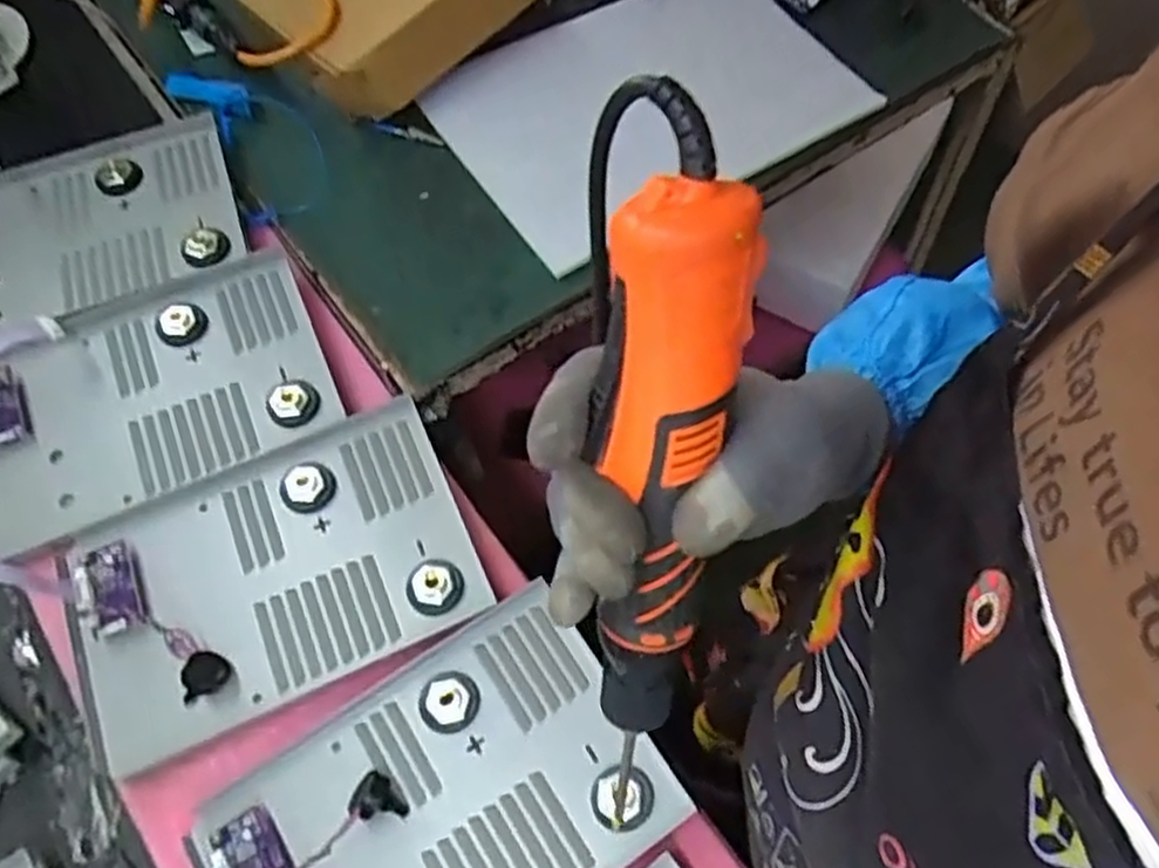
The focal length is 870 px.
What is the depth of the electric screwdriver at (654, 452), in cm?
33.5
